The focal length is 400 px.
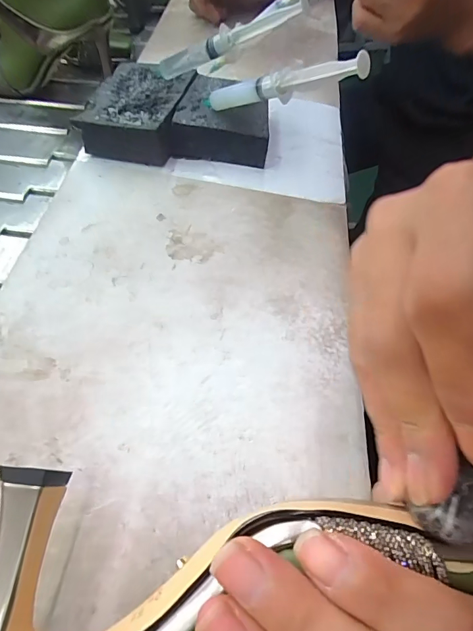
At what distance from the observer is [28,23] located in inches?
18.72

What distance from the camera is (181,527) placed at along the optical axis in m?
0.20

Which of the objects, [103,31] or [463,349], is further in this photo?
[103,31]

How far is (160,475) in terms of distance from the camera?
0.22 m

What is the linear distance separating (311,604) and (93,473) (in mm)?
143

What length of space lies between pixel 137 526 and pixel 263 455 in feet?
0.24

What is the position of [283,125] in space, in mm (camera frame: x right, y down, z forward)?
(48, -195, 414)

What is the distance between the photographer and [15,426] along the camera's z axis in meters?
0.23

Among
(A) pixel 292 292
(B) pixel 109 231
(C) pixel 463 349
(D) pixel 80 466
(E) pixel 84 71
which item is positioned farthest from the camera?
(E) pixel 84 71

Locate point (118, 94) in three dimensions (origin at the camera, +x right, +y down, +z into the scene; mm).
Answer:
(-113, -211, 385)

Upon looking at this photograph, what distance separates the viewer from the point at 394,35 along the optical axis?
0.36 metres

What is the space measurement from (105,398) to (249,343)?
0.311 ft

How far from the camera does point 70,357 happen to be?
0.830ft

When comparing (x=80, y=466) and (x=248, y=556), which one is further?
(x=80, y=466)

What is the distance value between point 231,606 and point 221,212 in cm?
27.6

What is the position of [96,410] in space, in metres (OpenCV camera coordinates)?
(-0.081, 0.055, 0.234)

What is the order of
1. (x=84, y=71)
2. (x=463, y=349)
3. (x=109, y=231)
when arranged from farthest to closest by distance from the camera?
(x=84, y=71) > (x=109, y=231) > (x=463, y=349)

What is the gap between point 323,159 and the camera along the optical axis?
38.8 cm

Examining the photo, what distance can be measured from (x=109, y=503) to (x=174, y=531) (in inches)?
1.44

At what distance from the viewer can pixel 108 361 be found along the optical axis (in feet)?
0.83

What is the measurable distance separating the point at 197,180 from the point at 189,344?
17.1 centimetres

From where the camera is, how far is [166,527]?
0.20 meters

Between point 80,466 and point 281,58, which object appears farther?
point 281,58
